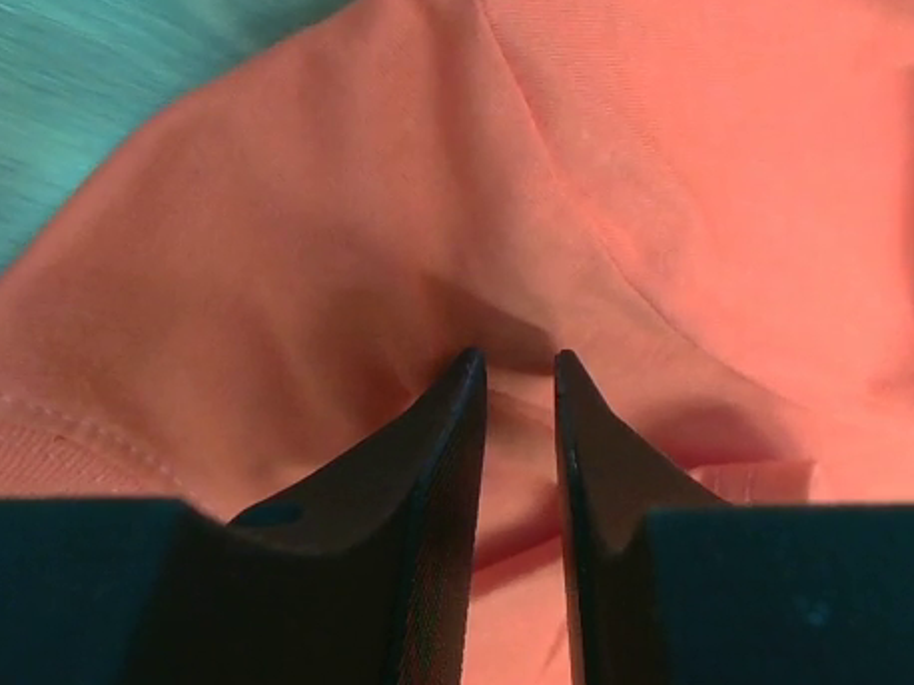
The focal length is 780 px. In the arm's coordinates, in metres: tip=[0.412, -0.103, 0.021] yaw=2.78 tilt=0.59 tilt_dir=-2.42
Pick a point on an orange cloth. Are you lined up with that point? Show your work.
Orange cloth: at (829, 174)
Where the gripper would land: (514, 367)
Error right in the picture ≈ 0.067 m
Error up in the picture ≈ 0.033 m
Picture right, in the arm's axes = (cos(yaw), sin(yaw)) = (cos(2.78), sin(2.78)) = (-0.935, 0.354)
Picture up, in the arm's axes = (-sin(yaw), cos(yaw)) = (-0.354, -0.935)
Move = error right × picture right + error up × picture up = 0.067 × (-0.935, 0.354) + 0.033 × (-0.354, -0.935) = (-0.074, -0.007) m
Target = tip + move = (0.412, -0.103) + (-0.074, -0.007) = (0.338, -0.110) m
Length of the move = √((-0.074)² + (-0.007)²) = 0.074 m
Lined up (within 0.02 m)? 0.074 ≥ 0.02, so no
